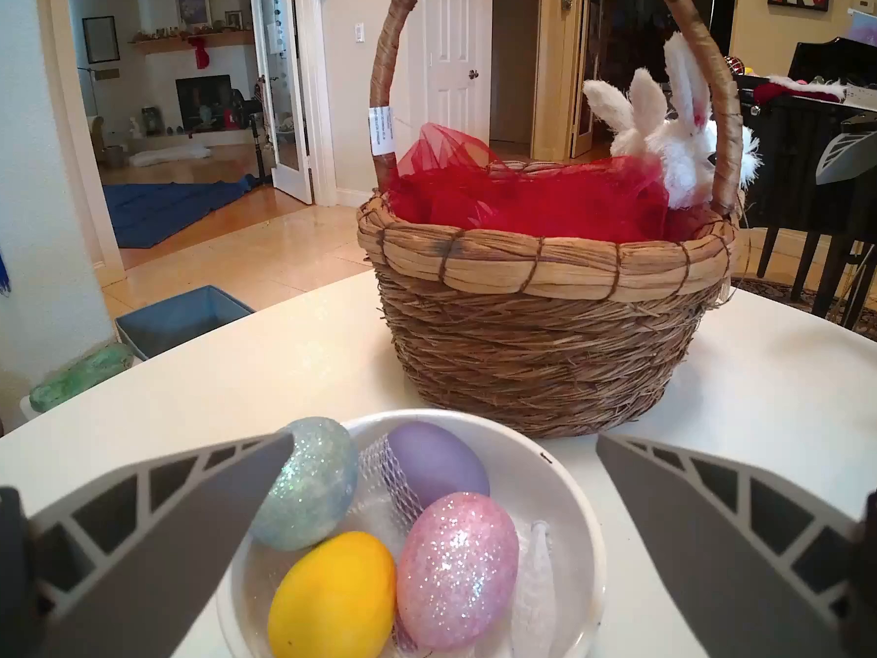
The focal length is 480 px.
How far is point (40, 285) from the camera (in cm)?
108.1
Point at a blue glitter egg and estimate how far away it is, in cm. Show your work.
Location: (310, 492)
Opposite edges: (288, 551), (333, 420)
Size in pixels = √((333 − 288)² + (551 − 420)²) = 139 px
Actual size ≈ 4.9 cm
Distance = focal length × actual size / size in pixels = 480 × 4.9 / 139 = 16.9 cm
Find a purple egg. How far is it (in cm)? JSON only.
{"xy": [438, 468], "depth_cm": 19.7}
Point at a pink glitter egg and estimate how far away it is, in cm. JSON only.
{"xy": [458, 568], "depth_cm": 15.3}
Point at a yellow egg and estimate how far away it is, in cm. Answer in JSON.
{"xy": [330, 609], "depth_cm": 14.3}
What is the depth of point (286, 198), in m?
3.763
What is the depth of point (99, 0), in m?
3.767
